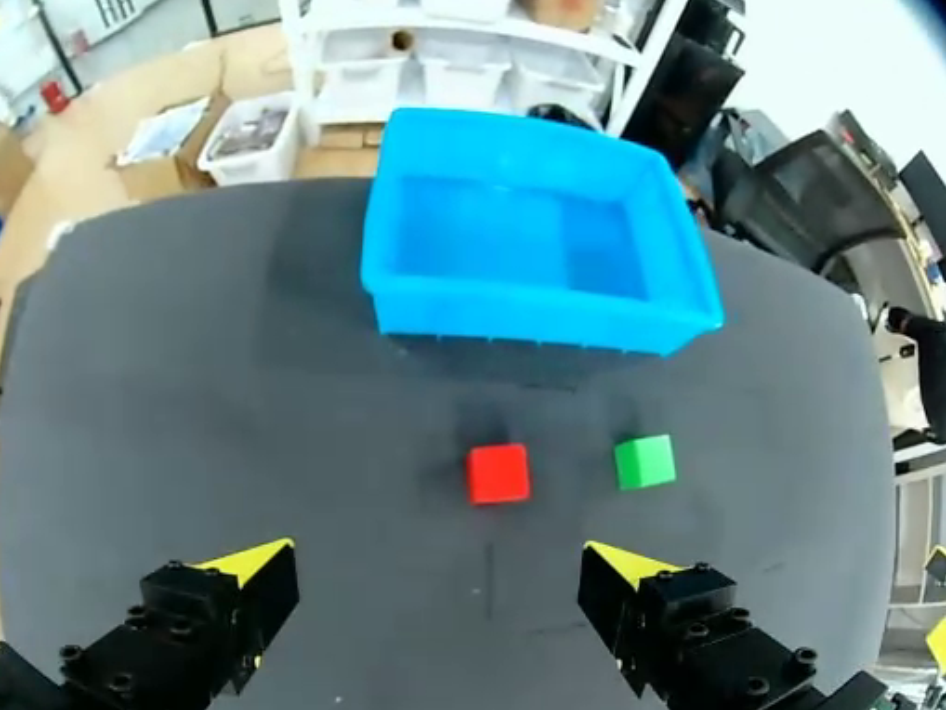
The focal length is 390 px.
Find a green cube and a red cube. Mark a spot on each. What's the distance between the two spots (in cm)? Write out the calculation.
Green cube: pixel (647, 458), depth ~ 22.1 cm
Red cube: pixel (499, 469), depth ~ 21.2 cm
Difference across the image ~ 9.9 cm
Depth difference = 22.1 - 21.2 = 0.9 cm
Straight-line distance = sqrt(difference across the image**2 + depth difference**2) = sqrt(9.9**2 + 0.9**2) = 9.9 cm
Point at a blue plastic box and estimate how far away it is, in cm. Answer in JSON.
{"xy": [515, 227], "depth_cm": 28.8}
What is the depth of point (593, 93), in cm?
94.5
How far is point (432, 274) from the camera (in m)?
0.273
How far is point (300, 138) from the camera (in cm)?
117.4
